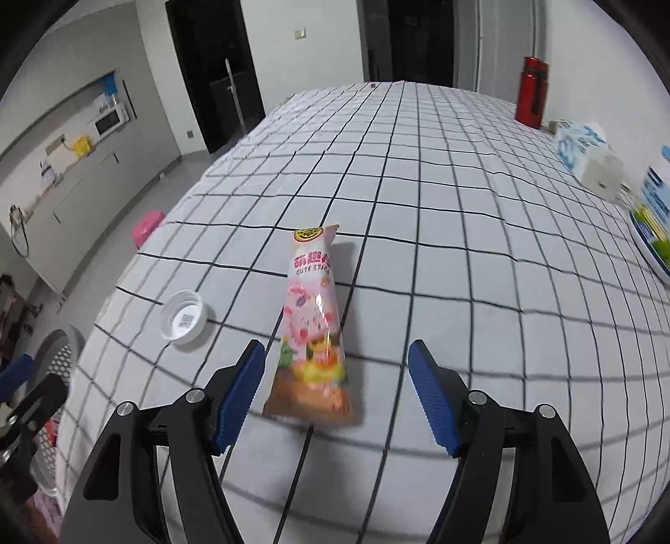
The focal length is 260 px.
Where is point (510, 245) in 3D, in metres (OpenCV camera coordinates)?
(0.142, -0.033, 0.173)

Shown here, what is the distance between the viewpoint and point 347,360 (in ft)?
0.45

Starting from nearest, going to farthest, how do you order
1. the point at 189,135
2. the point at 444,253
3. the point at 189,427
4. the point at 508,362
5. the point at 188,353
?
the point at 189,427 < the point at 508,362 < the point at 188,353 < the point at 444,253 < the point at 189,135

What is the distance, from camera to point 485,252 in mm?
171

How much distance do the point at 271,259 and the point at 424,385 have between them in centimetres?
14.0

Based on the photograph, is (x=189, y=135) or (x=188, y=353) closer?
(x=188, y=353)

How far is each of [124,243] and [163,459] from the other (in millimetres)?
2215

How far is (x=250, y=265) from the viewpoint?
0.616 ft

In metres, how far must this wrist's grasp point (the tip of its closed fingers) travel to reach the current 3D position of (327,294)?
0.03

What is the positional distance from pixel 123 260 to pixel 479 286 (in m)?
2.11

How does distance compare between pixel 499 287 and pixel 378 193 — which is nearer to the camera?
pixel 499 287

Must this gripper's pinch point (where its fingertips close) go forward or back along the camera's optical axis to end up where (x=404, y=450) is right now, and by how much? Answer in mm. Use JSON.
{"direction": "back", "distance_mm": 25}

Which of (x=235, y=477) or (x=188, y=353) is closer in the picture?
(x=235, y=477)

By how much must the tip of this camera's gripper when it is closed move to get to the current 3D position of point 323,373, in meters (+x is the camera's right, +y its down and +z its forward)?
(-0.007, 0.005, -0.012)

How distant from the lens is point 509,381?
0.375 ft

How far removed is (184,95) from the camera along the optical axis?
1741 millimetres

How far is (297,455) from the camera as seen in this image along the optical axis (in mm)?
108

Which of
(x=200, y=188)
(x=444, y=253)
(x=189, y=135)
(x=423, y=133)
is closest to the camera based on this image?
(x=444, y=253)

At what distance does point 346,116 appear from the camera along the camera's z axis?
391 millimetres

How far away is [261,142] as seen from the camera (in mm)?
347

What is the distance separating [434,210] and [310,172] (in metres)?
0.14

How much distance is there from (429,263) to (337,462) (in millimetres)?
138

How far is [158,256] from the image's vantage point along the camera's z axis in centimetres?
21.2

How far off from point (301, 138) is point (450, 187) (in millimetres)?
231

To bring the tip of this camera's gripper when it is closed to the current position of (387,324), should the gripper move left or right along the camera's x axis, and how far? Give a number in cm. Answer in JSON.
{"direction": "right", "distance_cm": 2.9}

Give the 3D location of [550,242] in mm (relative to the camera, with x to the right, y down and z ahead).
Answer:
(195, -39, 172)

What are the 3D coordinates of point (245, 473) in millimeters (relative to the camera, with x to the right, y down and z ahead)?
(-48, 98, 102)
